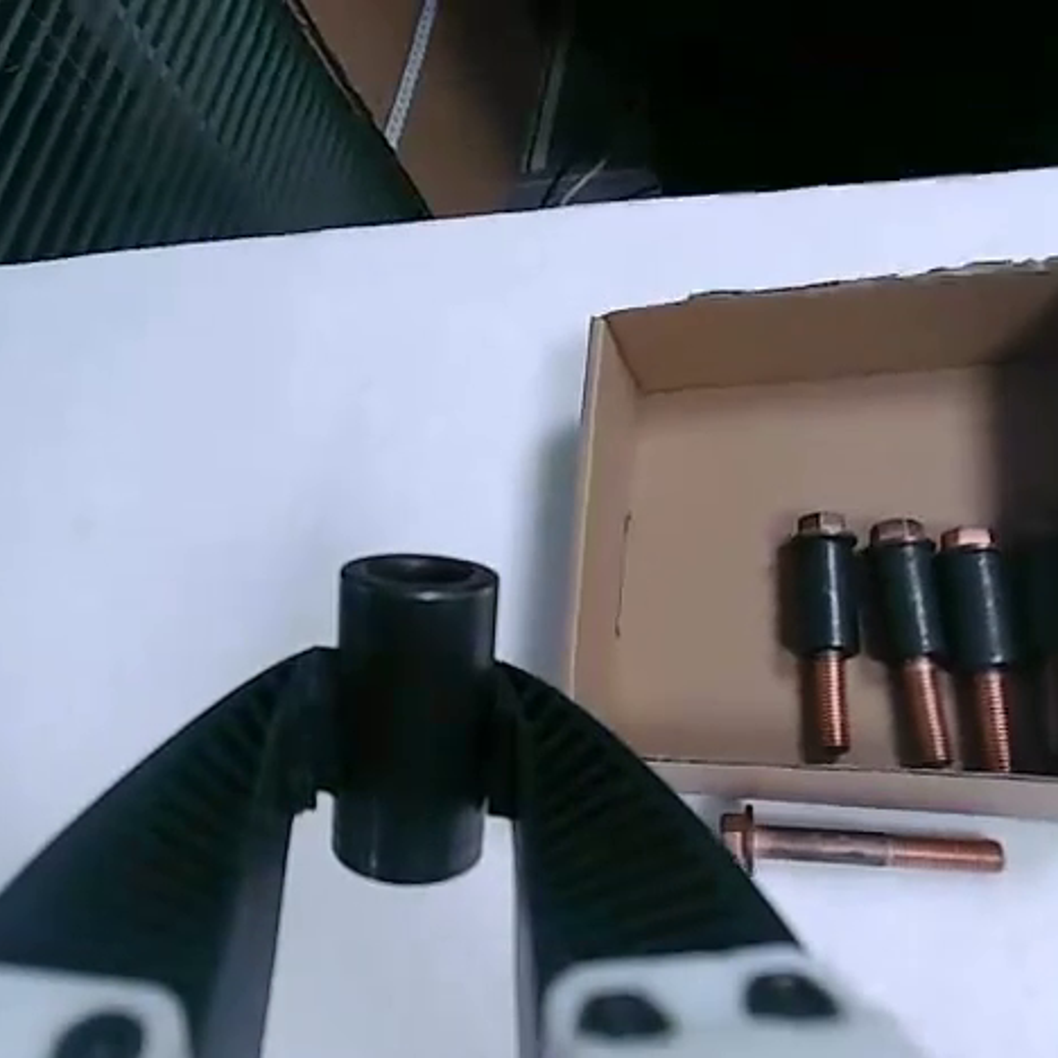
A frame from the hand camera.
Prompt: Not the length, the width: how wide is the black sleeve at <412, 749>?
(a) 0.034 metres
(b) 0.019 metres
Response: (b)

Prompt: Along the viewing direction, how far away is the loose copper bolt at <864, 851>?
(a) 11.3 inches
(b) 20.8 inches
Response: (a)

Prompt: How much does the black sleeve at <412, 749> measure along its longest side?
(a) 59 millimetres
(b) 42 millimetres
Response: (b)

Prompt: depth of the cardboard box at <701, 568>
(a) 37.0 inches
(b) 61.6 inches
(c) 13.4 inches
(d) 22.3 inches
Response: (c)

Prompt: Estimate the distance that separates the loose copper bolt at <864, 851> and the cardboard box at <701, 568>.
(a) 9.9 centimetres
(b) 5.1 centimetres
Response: (a)

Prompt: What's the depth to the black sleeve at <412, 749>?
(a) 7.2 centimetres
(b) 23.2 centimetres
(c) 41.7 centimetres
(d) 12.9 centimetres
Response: (d)

